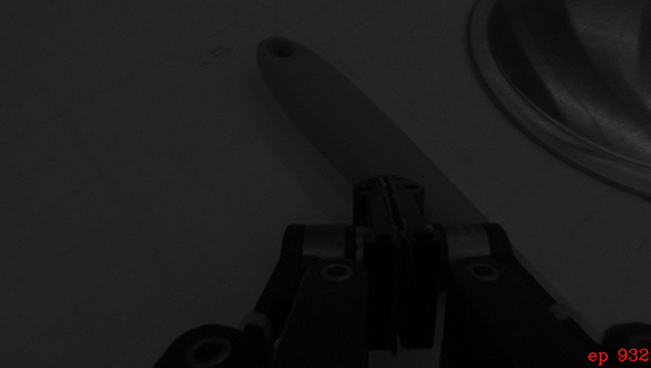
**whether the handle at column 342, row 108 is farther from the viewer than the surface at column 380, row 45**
No

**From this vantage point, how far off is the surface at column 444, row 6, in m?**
It's roughly 0.175 m from the lens.

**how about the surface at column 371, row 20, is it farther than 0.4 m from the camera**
No

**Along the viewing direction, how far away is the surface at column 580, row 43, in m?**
Depth: 0.146 m.

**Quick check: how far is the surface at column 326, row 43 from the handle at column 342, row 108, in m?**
Estimated: 0.055 m.

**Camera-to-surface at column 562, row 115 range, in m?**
That's 0.130 m.

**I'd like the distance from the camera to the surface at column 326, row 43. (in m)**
It's about 0.165 m away.

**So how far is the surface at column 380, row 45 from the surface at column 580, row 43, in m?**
Approximately 0.077 m.

